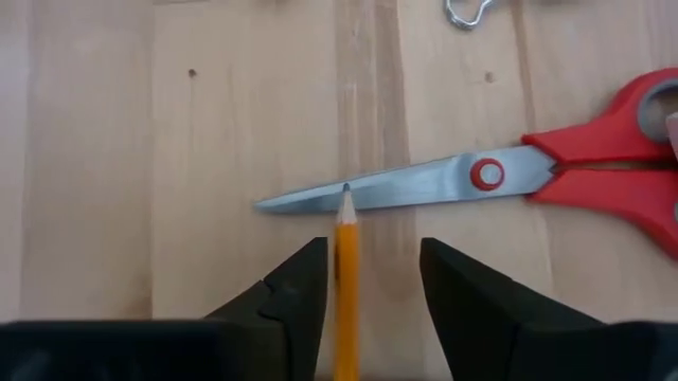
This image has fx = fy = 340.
**Question:** Estimate depth: the red-handled scissors at (551, 181). I need it in centimetres.
**Answer:** 11.3

**Question:** Estimate depth: the spot at (452, 201). I need it in centimetres.
**Answer:** 11.8

**Question:** Estimate depth: the spot at (662, 200). I need it in centimetres.
**Answer:** 11.0

**Question:** Estimate depth: the orange pencil at (348, 276). I need it in centimetres.
**Answer:** 10.6

